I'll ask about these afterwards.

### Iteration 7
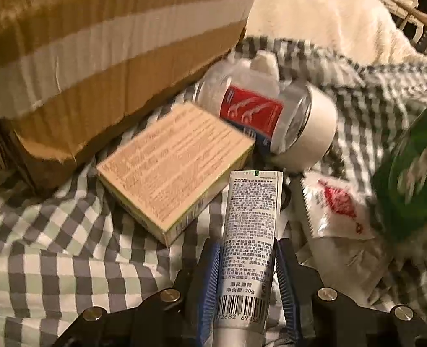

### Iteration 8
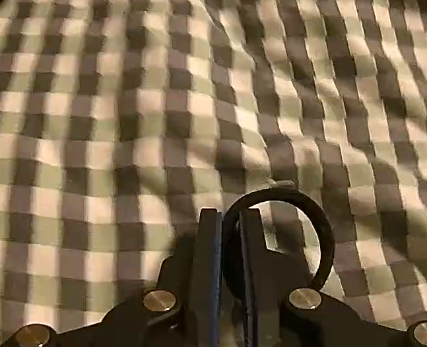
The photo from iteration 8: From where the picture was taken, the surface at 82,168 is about 14.2cm away.
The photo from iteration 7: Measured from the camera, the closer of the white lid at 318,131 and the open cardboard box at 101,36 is the open cardboard box.
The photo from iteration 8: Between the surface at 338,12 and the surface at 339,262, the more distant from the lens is the surface at 338,12.
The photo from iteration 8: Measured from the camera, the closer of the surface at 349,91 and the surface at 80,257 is the surface at 80,257.
